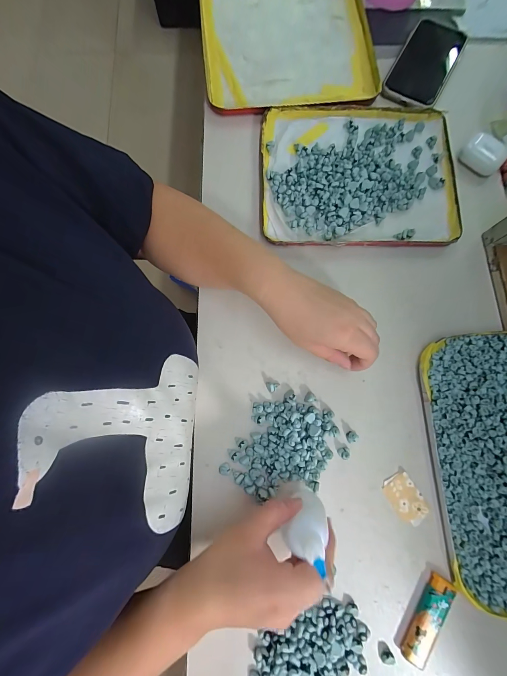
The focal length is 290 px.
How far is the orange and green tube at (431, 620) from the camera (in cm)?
27.6
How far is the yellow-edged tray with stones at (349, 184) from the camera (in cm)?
36.7
